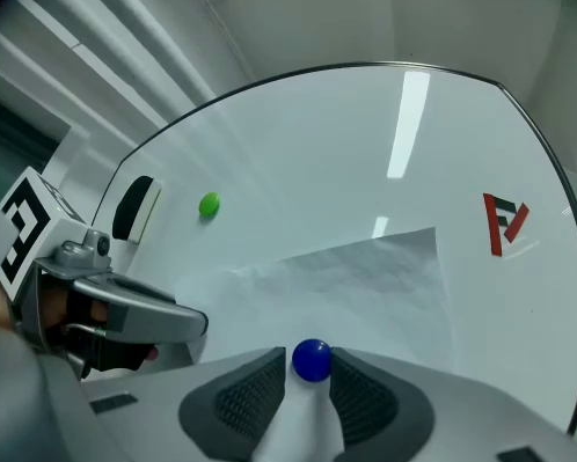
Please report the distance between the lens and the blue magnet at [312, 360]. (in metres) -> 0.10 meters.
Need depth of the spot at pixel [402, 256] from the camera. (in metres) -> 0.11 meters.
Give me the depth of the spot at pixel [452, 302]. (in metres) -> 0.08 meters.
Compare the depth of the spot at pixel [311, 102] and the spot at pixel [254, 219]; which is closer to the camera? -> The spot at pixel [254, 219].
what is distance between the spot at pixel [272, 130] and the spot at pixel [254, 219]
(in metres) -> 0.14 meters.
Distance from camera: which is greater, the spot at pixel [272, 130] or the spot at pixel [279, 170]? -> The spot at pixel [272, 130].
